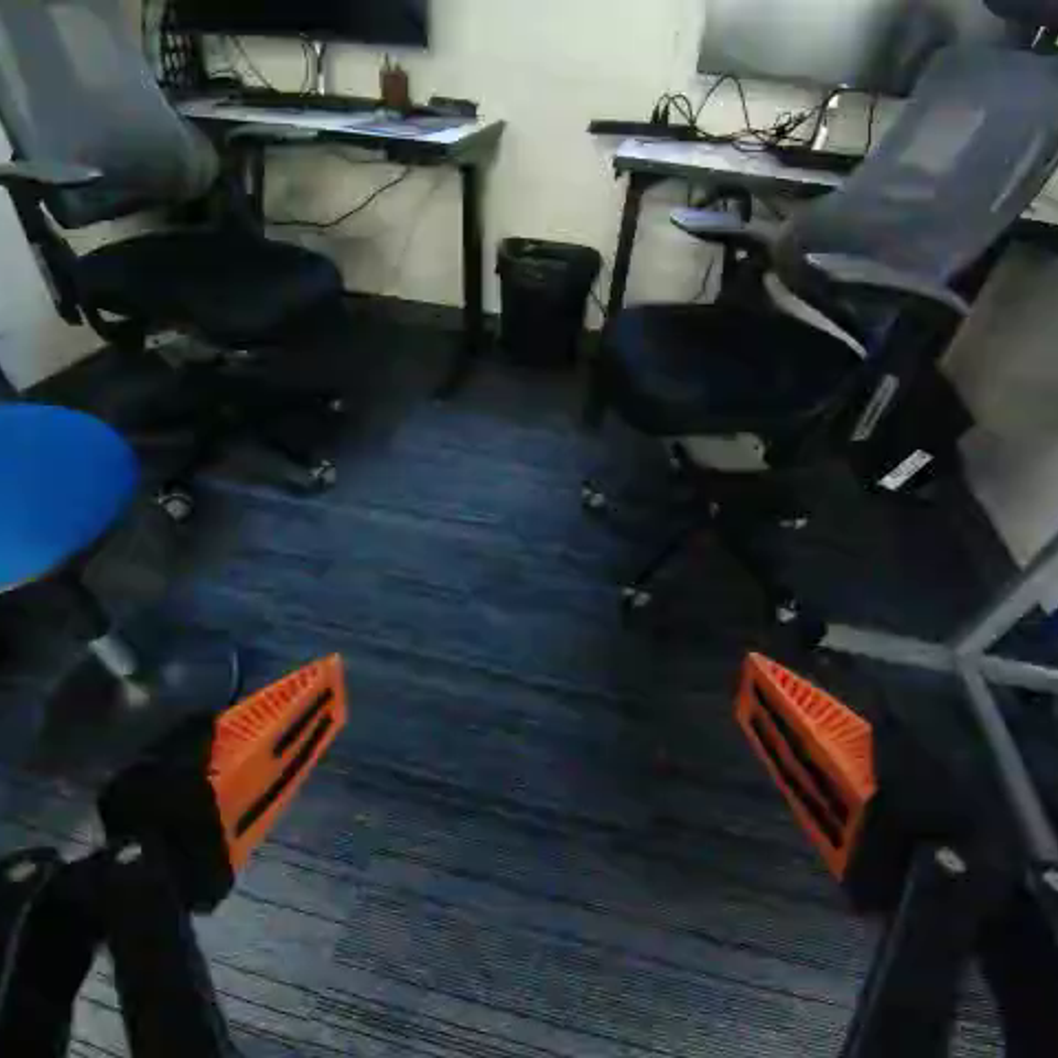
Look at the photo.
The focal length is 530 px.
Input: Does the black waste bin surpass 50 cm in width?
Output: no
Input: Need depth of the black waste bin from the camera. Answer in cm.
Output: The estimated depth of the black waste bin from the camera is 187 cm.
